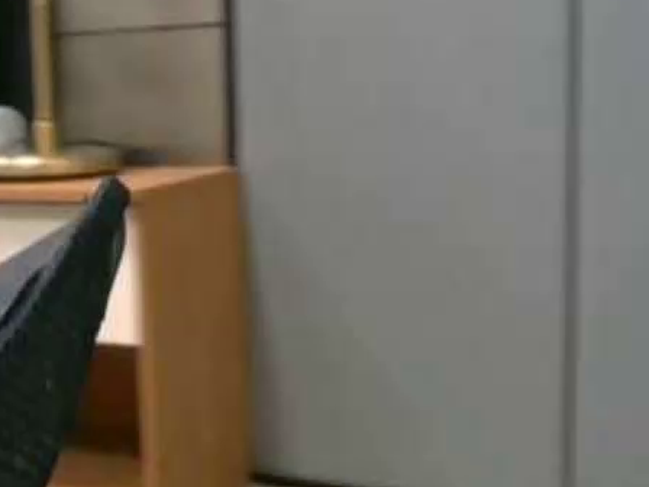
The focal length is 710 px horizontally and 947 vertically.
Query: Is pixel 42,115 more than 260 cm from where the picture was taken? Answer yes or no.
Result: No.
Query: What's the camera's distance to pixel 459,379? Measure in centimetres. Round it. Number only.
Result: 110
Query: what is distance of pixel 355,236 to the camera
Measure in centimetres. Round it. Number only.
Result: 114
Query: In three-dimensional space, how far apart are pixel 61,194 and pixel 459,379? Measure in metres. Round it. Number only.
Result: 0.61
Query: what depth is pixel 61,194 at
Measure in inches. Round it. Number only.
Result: 37
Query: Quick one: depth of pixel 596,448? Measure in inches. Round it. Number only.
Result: 40
